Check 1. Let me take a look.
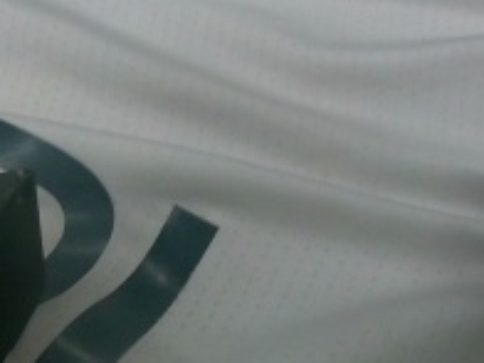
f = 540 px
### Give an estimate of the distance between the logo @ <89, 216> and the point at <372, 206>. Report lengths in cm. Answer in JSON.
{"result_cm": 5.4}

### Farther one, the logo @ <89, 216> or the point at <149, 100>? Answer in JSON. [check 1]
{"result": "point at <149, 100>"}

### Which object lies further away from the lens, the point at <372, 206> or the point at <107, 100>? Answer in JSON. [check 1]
{"result": "point at <107, 100>"}

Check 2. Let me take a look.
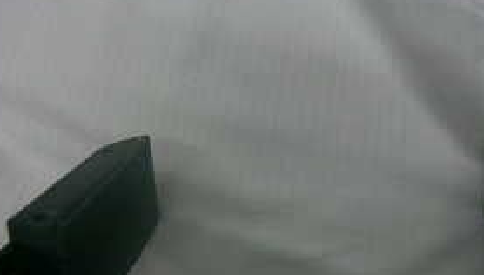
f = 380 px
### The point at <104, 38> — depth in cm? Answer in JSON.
{"result_cm": 12.6}

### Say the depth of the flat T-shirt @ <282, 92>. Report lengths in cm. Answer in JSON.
{"result_cm": 11.6}

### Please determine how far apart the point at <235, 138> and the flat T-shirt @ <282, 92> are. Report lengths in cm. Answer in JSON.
{"result_cm": 2.0}

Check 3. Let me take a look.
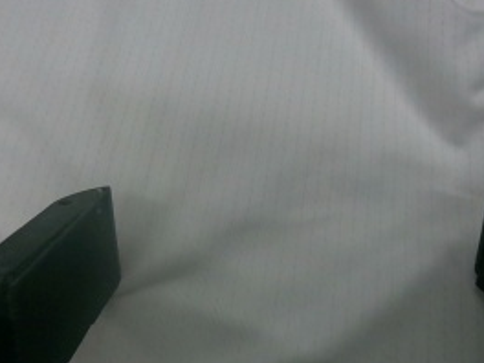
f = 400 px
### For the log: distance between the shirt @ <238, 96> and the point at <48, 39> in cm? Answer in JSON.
{"result_cm": 6.5}

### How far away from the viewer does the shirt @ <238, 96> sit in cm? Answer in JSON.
{"result_cm": 12.7}

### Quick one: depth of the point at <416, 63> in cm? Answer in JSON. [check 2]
{"result_cm": 11.3}

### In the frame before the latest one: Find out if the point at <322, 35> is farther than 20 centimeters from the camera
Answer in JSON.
{"result": false}

